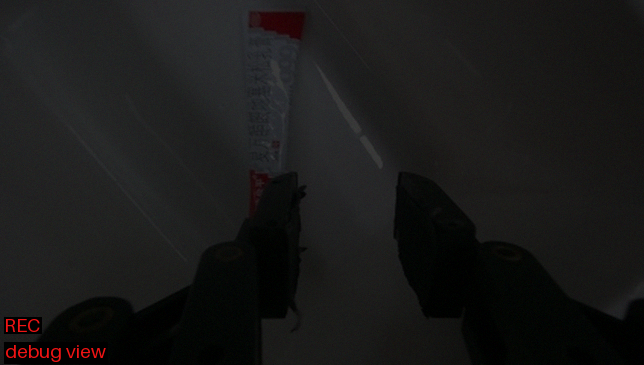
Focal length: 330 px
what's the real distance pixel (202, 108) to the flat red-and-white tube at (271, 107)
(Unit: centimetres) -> A string stretched from pixel (202, 108) to the flat red-and-white tube at (271, 107) would measure 4.0 centimetres.
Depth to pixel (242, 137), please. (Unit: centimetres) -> From where the picture was taken, pixel (242, 137) is about 18.5 centimetres away.
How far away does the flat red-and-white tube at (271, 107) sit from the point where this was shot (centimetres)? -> Seen from the camera, the flat red-and-white tube at (271, 107) lies at a depth of 17.5 centimetres.
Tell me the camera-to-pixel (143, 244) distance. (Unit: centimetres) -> The estimated depth of pixel (143, 244) from the camera is 18.9 centimetres.
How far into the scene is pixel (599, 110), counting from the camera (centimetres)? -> Pixel (599, 110) is at a depth of 18.2 centimetres.
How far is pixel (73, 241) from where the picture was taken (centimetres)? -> Pixel (73, 241) lies at roughly 18.7 centimetres from the camera.
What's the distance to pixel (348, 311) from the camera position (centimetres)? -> From the lens, pixel (348, 311) is about 19.4 centimetres away.
